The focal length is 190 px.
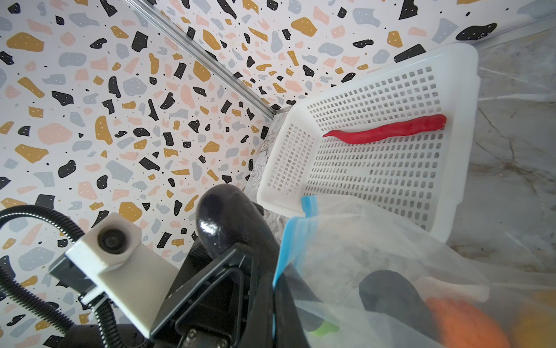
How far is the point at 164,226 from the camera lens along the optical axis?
2.179 ft

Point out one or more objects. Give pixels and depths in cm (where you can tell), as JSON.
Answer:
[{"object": "long red chili", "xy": [388, 131], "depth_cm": 36.5}, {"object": "zip-top bag", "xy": [375, 238]}, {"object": "light blue zipper", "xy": [288, 241], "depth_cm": 9.1}]

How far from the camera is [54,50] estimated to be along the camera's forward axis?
508mm

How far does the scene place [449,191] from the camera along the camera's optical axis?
0.20 metres

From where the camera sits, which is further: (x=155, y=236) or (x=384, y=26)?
(x=155, y=236)

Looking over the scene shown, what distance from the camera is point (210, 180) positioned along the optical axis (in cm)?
74.0

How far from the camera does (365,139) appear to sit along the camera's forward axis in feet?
1.31

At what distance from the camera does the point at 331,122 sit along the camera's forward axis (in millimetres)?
473

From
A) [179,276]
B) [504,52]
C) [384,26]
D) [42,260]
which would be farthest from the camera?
[42,260]

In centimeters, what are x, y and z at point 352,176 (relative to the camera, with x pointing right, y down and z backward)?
(16.3, 0.9, -40.5)

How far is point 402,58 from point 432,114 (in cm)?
18.5

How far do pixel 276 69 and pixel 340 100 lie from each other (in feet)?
0.98

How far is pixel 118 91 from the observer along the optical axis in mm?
583

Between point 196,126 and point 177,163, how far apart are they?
0.14 m

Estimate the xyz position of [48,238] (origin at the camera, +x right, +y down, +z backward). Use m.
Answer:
(-0.602, 0.167, -0.519)

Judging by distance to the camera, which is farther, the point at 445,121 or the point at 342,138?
the point at 342,138

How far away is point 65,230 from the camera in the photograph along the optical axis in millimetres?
129

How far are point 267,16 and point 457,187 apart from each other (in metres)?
0.51
